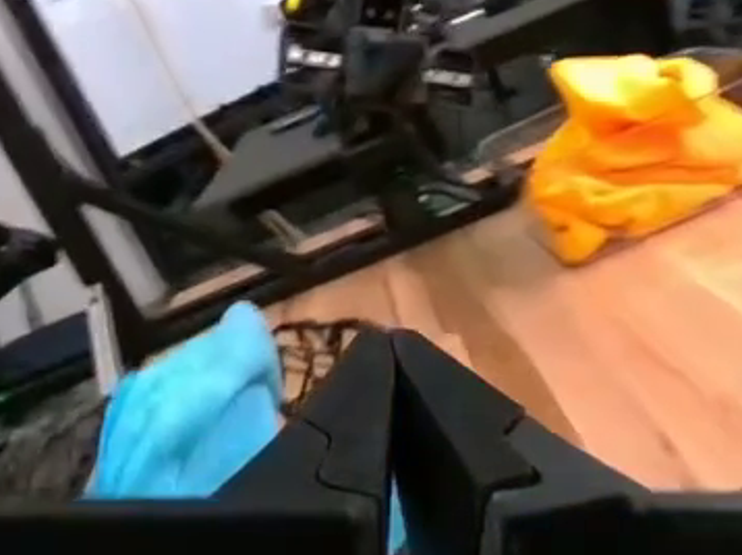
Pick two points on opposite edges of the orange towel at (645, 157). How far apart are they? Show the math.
True size ≈ 15.8 cm
Edge pixels: (596, 59), (676, 220)
Apparent size = √((676 − 596)² + (220 − 59)²) = 180 px
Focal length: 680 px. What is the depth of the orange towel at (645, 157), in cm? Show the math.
Distance from the camera = focal length × true size ÷ apparent size = 680 × 15.8 ÷ 180 = 59.7 cm
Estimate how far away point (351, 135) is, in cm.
71.7
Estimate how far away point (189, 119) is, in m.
3.17
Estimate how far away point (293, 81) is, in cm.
58.6
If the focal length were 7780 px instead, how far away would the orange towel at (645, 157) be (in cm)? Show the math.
Distance from the camera = focal length × true size ÷ apparent size = 7780 × 15.8 ÷ 180 = 682.9 cm
